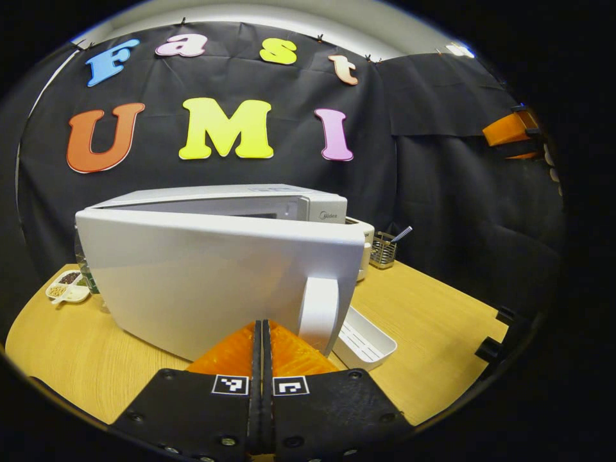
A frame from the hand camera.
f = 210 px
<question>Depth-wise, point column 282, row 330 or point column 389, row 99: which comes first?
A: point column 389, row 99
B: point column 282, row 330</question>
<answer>B: point column 282, row 330</answer>
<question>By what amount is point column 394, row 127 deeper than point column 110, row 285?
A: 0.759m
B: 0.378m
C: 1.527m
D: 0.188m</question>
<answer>A: 0.759m</answer>
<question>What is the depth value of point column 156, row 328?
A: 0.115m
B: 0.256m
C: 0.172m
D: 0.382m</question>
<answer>C: 0.172m</answer>
